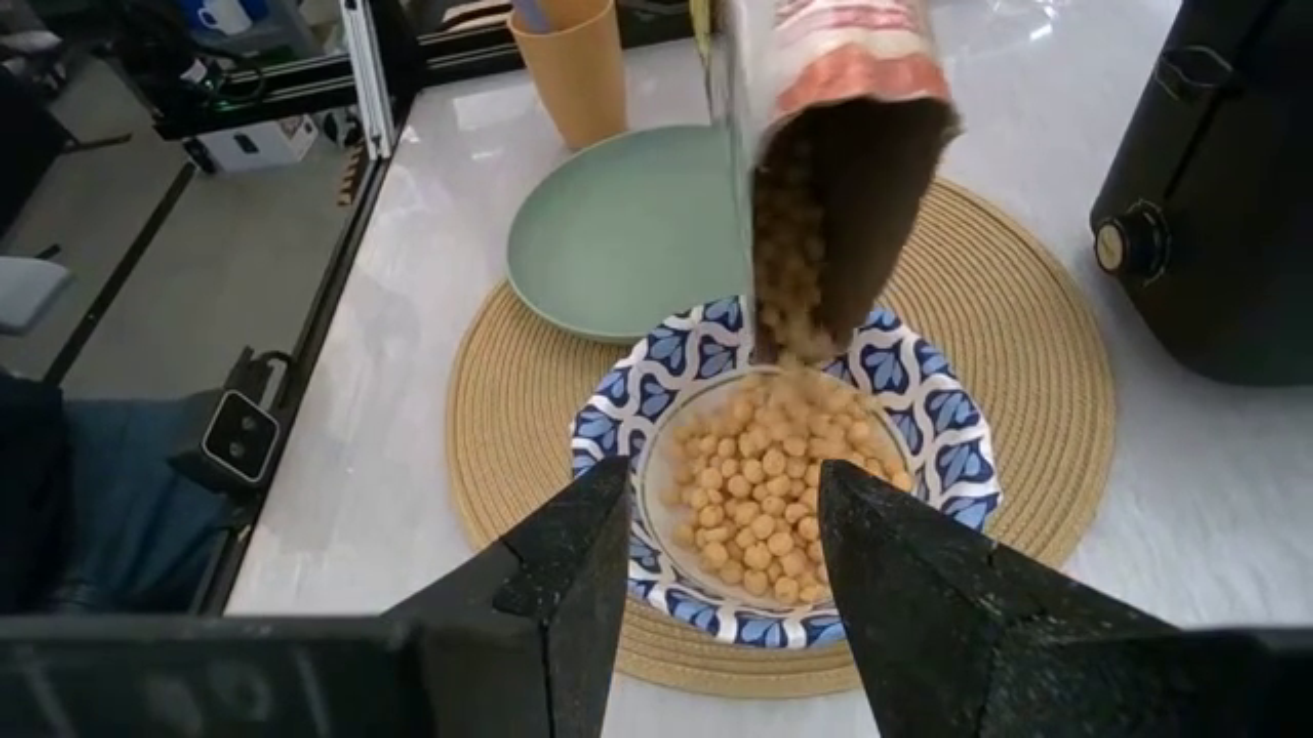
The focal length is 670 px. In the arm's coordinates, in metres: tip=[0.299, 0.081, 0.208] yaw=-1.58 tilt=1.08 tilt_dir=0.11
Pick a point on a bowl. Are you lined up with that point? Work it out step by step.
Bowl: pixel (618, 413)
Where the gripper would land if lowered straight down: below the image
Error right in the image ≈ -0.070 m
Error up in the image ≈ 0.145 m
Image right, in the arm's axes = (cos(yaw), sin(yaw)) = (cos(-1.58), sin(-1.58)) = (-0.009, -1.000)
Image up, in the arm's axes = (-sin(yaw), cos(yaw)) = (1.000, -0.009)
Move = error right × image right + error up × image up = -0.070 × (-0.009, -1.000) + 0.145 × (1.000, -0.009) = (0.146, 0.069) m
Goal = tip + move = (0.299, 0.081) + (0.146, 0.069) = (0.445, 0.150) m
Distance to move = √(0.146² + 0.069²) = 0.161 m
Lined up (within 0.02 m)? 0.161 ≥ 0.02, so no
